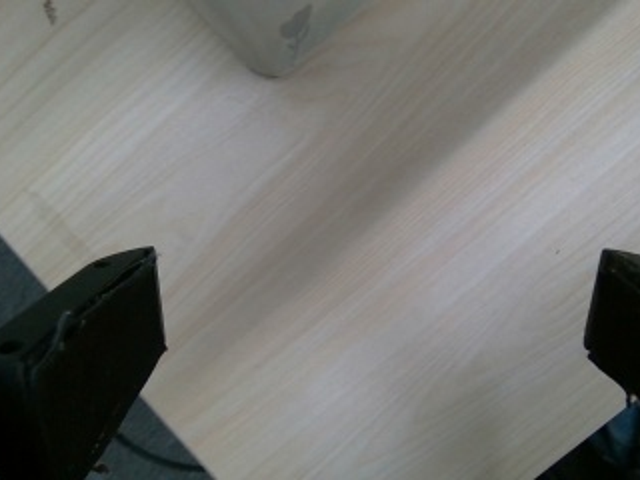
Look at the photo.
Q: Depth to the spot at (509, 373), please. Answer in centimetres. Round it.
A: 24 centimetres
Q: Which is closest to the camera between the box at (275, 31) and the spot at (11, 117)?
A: the box at (275, 31)
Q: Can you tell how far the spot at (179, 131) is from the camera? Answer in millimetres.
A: 247 millimetres
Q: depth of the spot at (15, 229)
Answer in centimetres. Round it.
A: 26 centimetres
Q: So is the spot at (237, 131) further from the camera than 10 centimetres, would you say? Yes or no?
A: yes
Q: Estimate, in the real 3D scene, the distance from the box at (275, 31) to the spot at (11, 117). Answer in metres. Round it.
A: 0.17 metres
